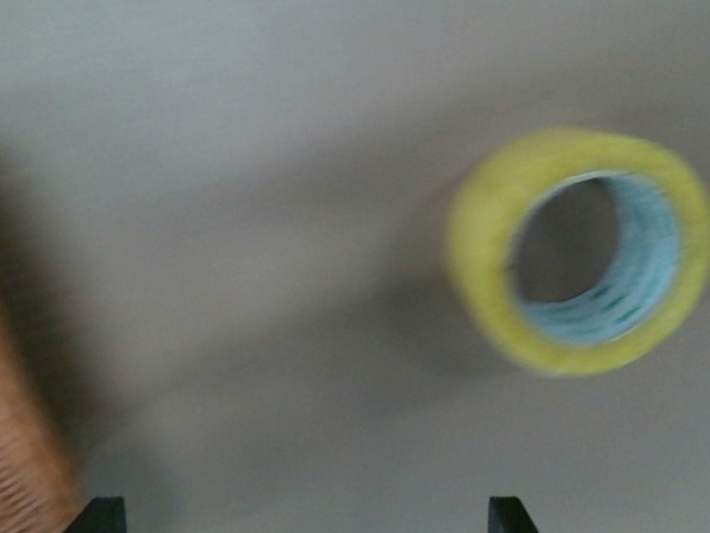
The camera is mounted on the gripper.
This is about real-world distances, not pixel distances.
For the log: distance between point (x=395, y=340) and point (x=154, y=368)? Roughly 12.5 centimetres in a straight line.
Tell me if point (x=40, y=490) is farther away than point (x=606, y=494). (yes/no) no
the depth at point (x=409, y=481)? 34.9 centimetres, roughly.
the depth at point (x=395, y=340)? Maybe 32.3 centimetres.
